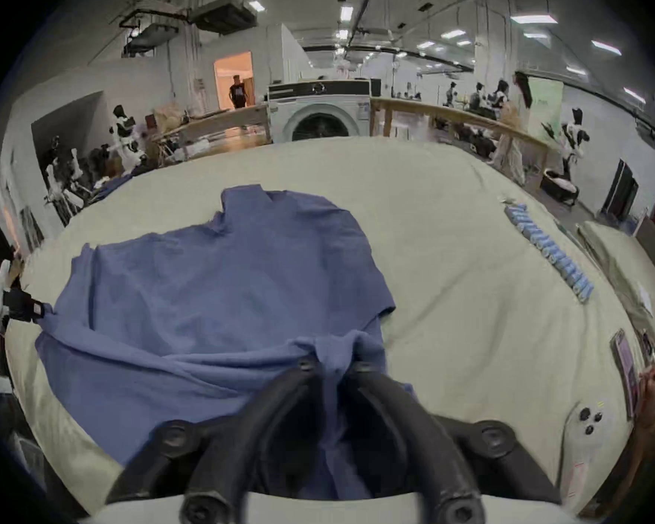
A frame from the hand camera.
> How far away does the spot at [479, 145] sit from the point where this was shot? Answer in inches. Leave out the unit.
105.8
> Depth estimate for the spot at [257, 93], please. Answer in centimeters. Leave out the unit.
435.1
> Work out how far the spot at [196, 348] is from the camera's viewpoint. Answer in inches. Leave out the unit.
5.4
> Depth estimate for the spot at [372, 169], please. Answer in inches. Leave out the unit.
18.3
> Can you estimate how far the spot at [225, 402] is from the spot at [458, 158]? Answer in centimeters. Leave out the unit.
82.7
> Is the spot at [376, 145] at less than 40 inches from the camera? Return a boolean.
True
